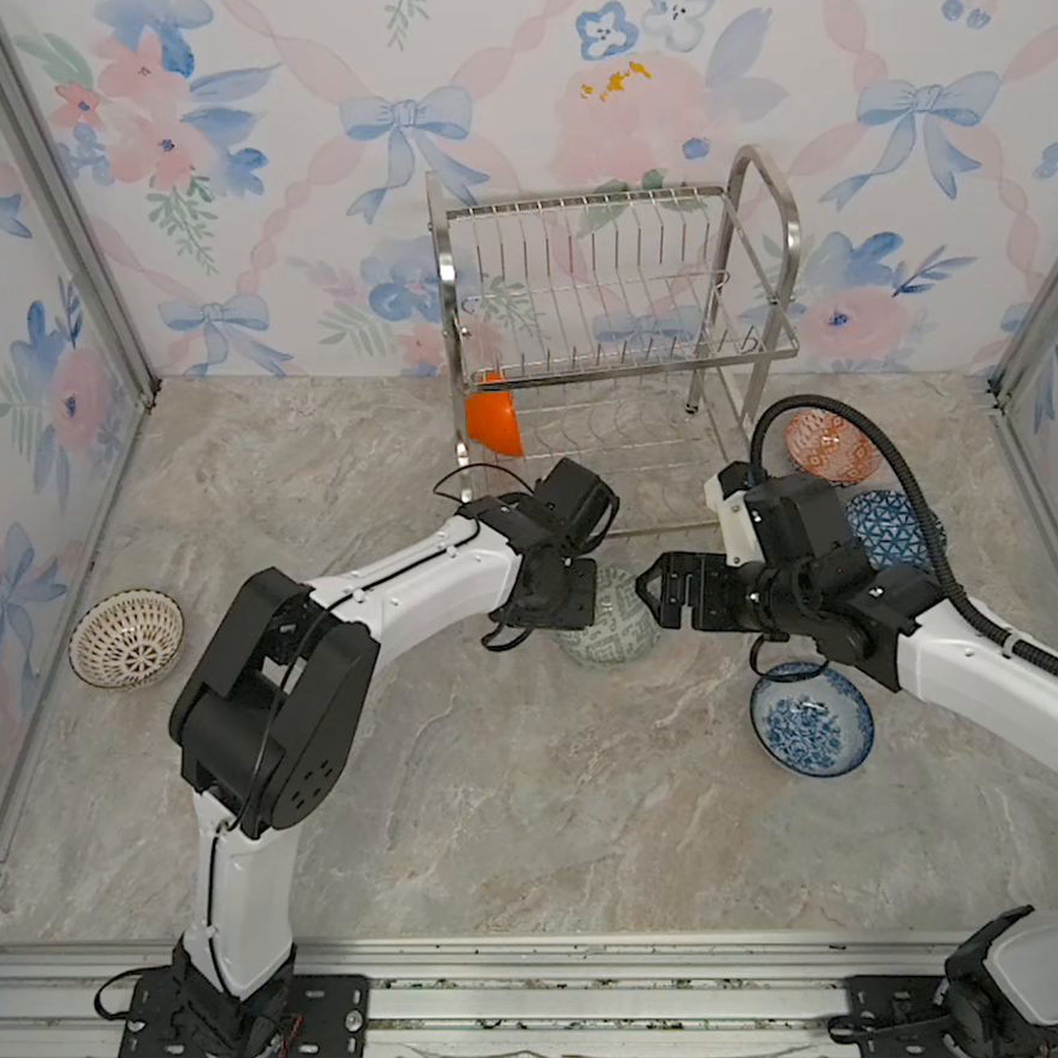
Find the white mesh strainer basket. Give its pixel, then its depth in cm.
(125, 637), 96.7 cm
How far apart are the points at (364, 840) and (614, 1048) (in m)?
0.28
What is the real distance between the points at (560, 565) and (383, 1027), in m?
0.42
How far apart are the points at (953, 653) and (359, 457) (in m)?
0.77
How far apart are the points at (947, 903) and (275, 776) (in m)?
0.65
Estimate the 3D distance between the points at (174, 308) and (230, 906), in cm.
80.9
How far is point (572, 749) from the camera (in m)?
0.91
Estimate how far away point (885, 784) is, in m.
0.89
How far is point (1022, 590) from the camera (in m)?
1.02
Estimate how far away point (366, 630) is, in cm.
53.2
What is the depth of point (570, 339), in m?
1.11
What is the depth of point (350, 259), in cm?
110.8
